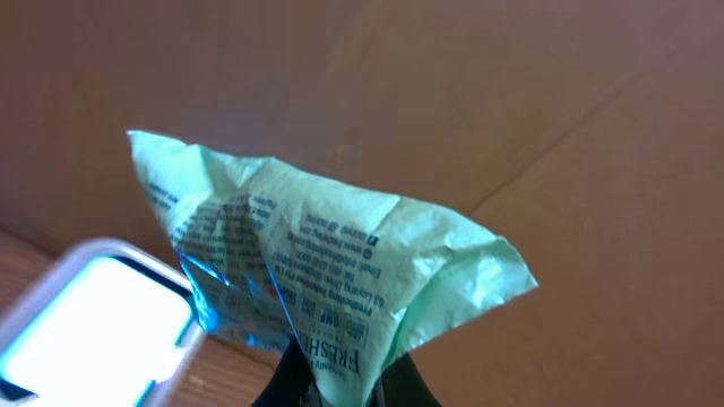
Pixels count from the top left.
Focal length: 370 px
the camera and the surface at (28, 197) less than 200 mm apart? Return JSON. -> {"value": false}
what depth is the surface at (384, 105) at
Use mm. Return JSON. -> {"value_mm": 221}
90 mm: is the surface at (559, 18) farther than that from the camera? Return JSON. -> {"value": true}
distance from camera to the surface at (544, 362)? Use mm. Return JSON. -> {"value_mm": 330}
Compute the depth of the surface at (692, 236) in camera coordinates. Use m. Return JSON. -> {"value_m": 0.250}
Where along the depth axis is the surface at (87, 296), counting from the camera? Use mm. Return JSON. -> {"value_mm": 202}
